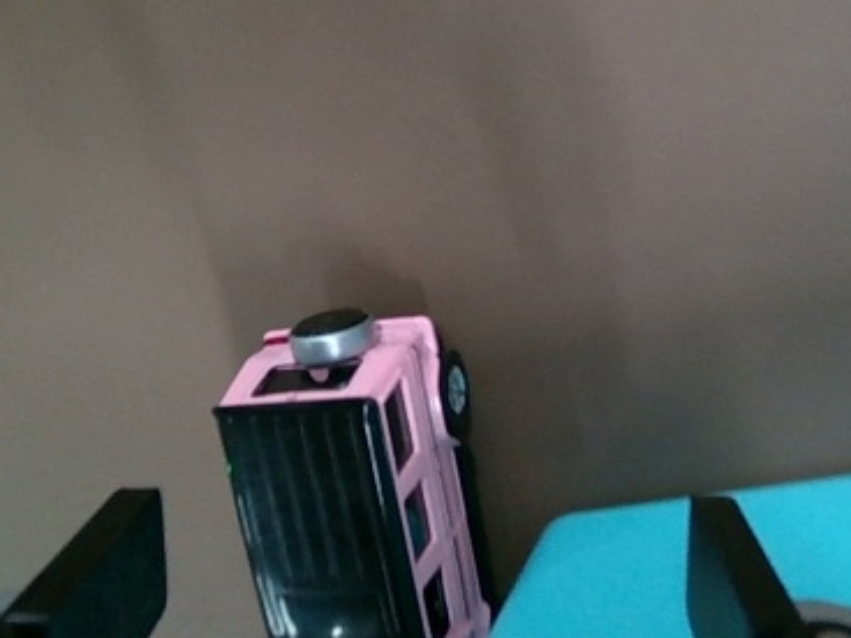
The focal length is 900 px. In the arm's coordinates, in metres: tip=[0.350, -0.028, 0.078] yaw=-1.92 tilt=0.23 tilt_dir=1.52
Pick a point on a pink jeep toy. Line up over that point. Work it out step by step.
Pink jeep toy: at (354, 507)
Spot straight below the gripper: (513, 363)
Error right in the image ≈ -0.025 m
Error up in the image ≈ -0.014 m
Image right, in the arm's axes = (cos(yaw), sin(yaw)) = (cos(-1.92), sin(-1.92)) = (-0.342, -0.940)
Image up, in the arm's axes = (-sin(yaw), cos(yaw)) = (0.940, -0.342)
Move = error right × image right + error up × image up = -0.025 × (-0.342, -0.940) + (-0.014) × (0.940, -0.342) = (-0.005, 0.028) m
New position = tip + move = (0.350, -0.028) + (-0.005, 0.028) = (0.345, 0.000) m
Distance to move = √((-0.005)² + 0.028²) = 0.028 m
Already lined up (within 0.02 m)? 0.028 ≥ 0.02, so no
